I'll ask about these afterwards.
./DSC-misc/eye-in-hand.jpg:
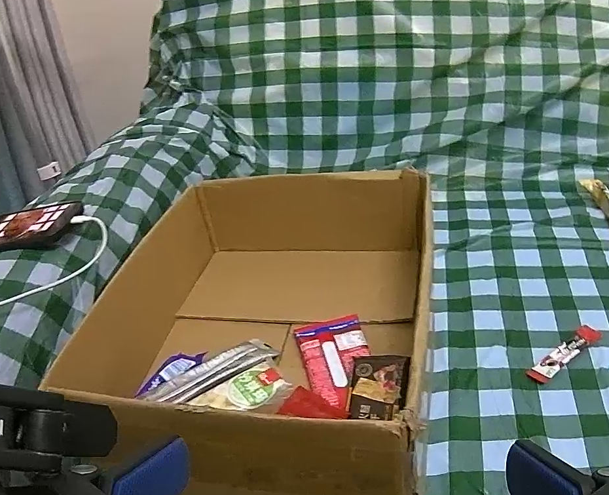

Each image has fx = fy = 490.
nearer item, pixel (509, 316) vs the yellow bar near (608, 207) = pixel (509, 316)
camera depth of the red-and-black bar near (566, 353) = 0.412 m
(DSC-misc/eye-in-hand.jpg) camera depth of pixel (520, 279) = 0.526 m
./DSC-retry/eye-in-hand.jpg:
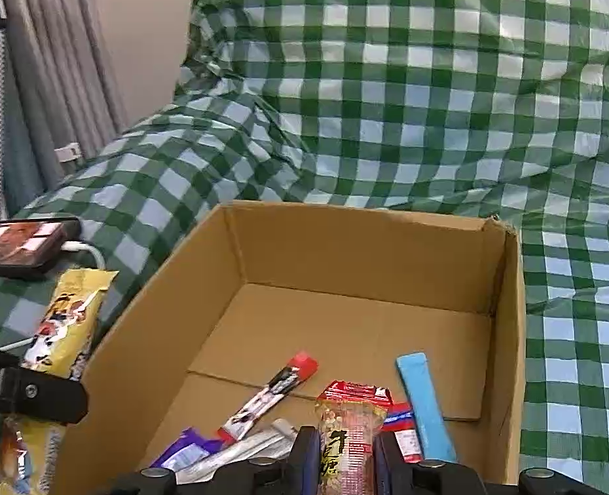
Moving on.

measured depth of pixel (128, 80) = 1.026 m
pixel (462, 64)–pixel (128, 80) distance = 0.752 m
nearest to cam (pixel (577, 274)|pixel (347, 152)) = pixel (577, 274)
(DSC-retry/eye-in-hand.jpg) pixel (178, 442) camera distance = 0.339 m
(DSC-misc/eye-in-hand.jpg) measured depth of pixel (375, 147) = 0.763 m
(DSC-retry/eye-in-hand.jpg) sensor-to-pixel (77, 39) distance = 0.896 m
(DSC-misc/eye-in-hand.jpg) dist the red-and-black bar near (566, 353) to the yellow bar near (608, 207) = 0.292 m
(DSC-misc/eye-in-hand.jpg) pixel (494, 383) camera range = 0.406 m
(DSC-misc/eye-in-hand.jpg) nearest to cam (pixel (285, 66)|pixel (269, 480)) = pixel (269, 480)
